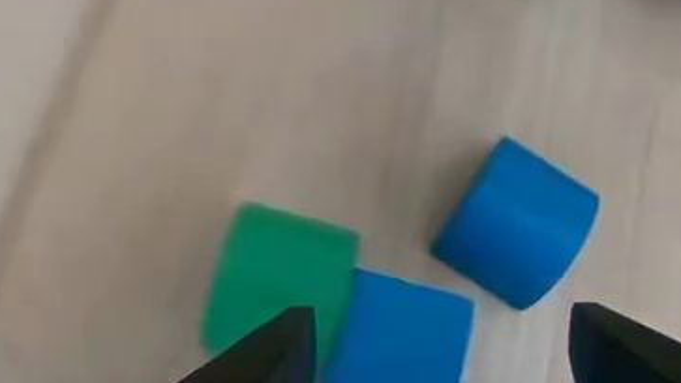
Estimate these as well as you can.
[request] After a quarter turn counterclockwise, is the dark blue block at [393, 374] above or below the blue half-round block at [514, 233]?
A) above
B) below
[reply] B
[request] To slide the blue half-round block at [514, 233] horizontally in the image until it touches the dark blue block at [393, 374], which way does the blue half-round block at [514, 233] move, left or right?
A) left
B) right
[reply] A
